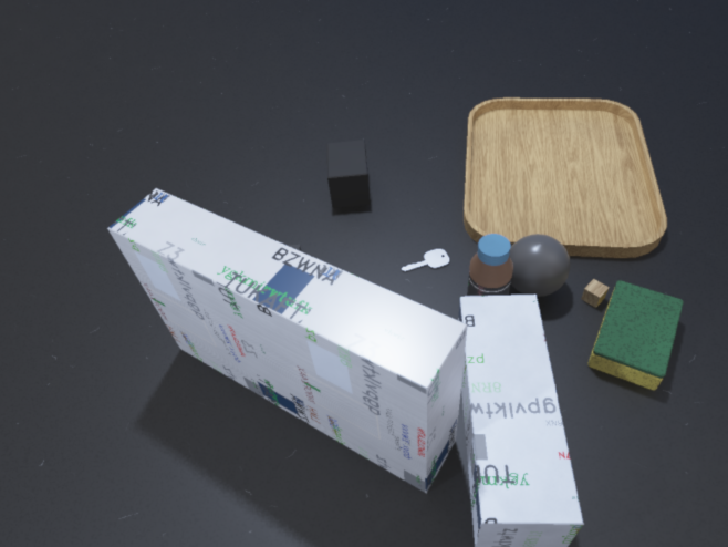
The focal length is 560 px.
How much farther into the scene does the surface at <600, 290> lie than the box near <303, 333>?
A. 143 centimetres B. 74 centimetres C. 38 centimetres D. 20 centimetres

D.

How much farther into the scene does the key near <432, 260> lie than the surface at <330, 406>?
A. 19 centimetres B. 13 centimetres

A.

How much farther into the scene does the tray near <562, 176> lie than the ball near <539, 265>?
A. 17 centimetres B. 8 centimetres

A.

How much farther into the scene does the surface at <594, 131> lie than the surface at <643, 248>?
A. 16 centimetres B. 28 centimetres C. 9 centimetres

A.

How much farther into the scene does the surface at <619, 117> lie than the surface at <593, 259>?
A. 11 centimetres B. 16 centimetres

B.

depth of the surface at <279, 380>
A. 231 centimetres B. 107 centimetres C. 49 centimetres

C.

